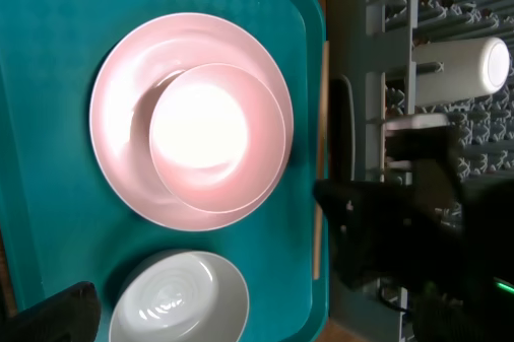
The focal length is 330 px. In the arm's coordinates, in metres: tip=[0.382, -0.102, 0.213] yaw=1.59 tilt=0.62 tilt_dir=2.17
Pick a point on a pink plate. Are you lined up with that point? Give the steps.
Pink plate: at (179, 42)
Where the gripper would land if lowered vertically: (129, 196)
Offset right in the picture ≈ 0.046 m
Offset up in the picture ≈ 0.127 m
Picture right, in the arm's axes = (cos(yaw), sin(yaw)) = (cos(1.59), sin(1.59)) = (-0.019, 1.000)
Picture up, in the arm's axes = (-sin(yaw), cos(yaw)) = (-1.000, -0.019)
Move = offset right * picture right + offset up * picture up = 0.046 * (-0.019, 1.000) + 0.127 * (-1.000, -0.019) = (-0.128, 0.044) m
New position = tip + move = (0.382, -0.102) + (-0.128, 0.044) = (0.254, -0.058) m
Length of the move = sqrt((-0.128)^2 + 0.044^2) = 0.135 m
Lined up (within 0.02 m)? 0.135 >= 0.02, so no
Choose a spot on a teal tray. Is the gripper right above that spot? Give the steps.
Teal tray: at (39, 42)
Where the gripper would land if lowered vertically: (129, 196)
Offset right in the picture ≈ -0.055 m
Offset up in the picture ≈ 0.115 m
Picture right, in the arm's axes = (cos(yaw), sin(yaw)) = (cos(1.59), sin(1.59)) = (-0.019, 1.000)
Picture up, in the arm's axes = (-sin(yaw), cos(yaw)) = (-1.000, -0.019)
Move = offset right * picture right + offset up * picture up = -0.055 * (-0.019, 1.000) + 0.115 * (-1.000, -0.019) = (-0.114, -0.057) m
New position = tip + move = (0.382, -0.102) + (-0.114, -0.057) = (0.268, -0.159) m
Length of the move = sqrt((-0.114)^2 + (-0.057)^2) = 0.127 m
Lined up (within 0.02 m)? 0.127 >= 0.02, so no
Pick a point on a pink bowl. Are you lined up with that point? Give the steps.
Pink bowl: at (217, 133)
Where the gripper would land if lowered vertically: (129, 196)
Offset right in the picture ≈ 0.083 m
Offset up in the picture ≈ 0.051 m
Picture right, in the arm's axes = (cos(yaw), sin(yaw)) = (cos(1.59), sin(1.59)) = (-0.019, 1.000)
Picture up, in the arm's axes = (-sin(yaw), cos(yaw)) = (-1.000, -0.019)
Move = offset right * picture right + offset up * picture up = 0.083 * (-0.019, 1.000) + 0.051 * (-1.000, -0.019) = (-0.053, 0.082) m
New position = tip + move = (0.382, -0.102) + (-0.053, 0.082) = (0.329, -0.020) m
Length of the move = sqrt((-0.053)^2 + 0.082^2) = 0.098 m
Lined up (within 0.02 m)? 0.098 >= 0.02, so no
